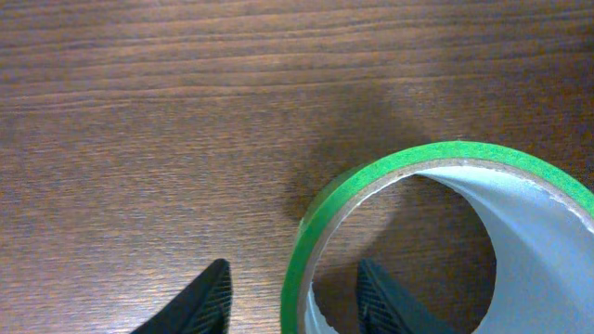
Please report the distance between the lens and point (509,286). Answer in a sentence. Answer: The depth is 111 mm.
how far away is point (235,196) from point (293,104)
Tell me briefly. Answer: Roughly 47 mm in a straight line.
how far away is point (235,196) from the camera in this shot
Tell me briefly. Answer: Roughly 129 mm from the viewpoint.
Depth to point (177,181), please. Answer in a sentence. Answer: The depth is 131 mm.
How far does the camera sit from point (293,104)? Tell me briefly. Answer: Estimated at 130 mm.
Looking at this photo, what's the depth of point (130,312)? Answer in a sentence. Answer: It's about 128 mm away.
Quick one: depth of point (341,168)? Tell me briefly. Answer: Maybe 127 mm.
